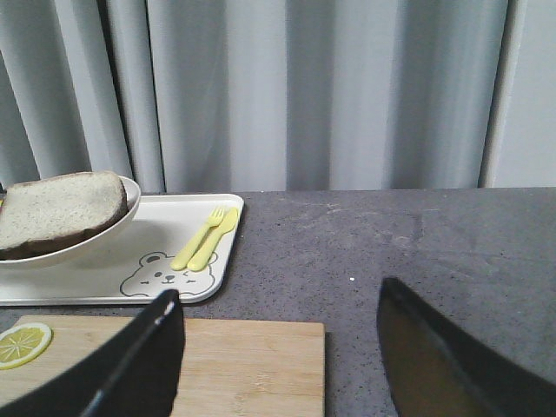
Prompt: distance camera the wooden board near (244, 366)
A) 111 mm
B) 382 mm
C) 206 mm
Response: B

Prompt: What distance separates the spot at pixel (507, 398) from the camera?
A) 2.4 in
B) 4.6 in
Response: A

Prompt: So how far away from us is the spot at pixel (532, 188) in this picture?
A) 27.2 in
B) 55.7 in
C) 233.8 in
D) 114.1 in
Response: A

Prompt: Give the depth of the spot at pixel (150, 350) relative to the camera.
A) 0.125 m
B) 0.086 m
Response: B

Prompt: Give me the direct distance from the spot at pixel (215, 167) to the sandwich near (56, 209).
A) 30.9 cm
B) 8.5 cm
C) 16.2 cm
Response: A

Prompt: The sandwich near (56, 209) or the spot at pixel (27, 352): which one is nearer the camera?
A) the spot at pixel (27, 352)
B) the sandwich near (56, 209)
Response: A

